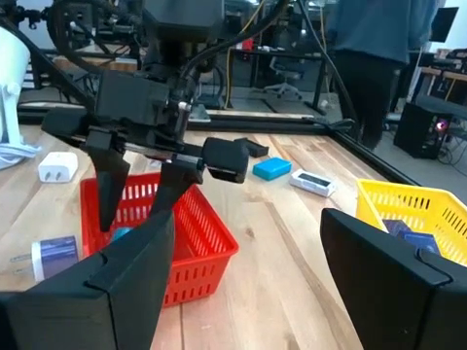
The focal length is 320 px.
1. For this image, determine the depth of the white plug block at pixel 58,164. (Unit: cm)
42.3 cm
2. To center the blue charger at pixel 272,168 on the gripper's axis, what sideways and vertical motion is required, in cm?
right by 6.4 cm, down by 11.6 cm
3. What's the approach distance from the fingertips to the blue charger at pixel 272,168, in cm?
37.8 cm
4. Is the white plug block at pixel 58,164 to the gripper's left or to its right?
left
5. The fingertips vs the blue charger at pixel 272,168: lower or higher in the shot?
lower
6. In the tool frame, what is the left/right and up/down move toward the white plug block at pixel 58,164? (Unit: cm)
left by 23.4 cm, down by 8.4 cm
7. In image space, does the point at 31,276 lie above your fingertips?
no
